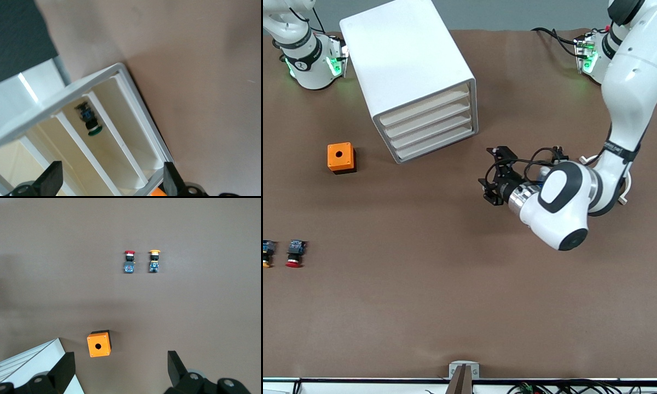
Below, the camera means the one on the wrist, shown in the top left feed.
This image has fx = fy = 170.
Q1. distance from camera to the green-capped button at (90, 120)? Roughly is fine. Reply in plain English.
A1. 16 inches, roughly.

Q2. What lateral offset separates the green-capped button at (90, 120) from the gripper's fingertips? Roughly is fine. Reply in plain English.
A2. 3 inches to the left.

